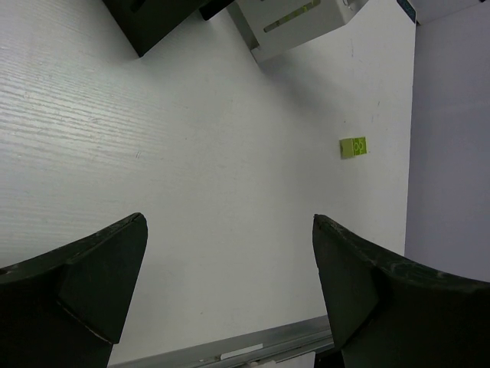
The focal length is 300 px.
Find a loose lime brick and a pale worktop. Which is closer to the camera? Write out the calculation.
Loose lime brick: at (352, 146), depth ≈ 50.9 cm
Pale worktop: at (191, 154), depth ≈ 33.6 cm
Compare the depths: 33.6 < 50.9
Answer: pale worktop
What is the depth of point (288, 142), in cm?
43.8
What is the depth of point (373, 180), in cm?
59.8
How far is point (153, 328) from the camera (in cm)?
30.8
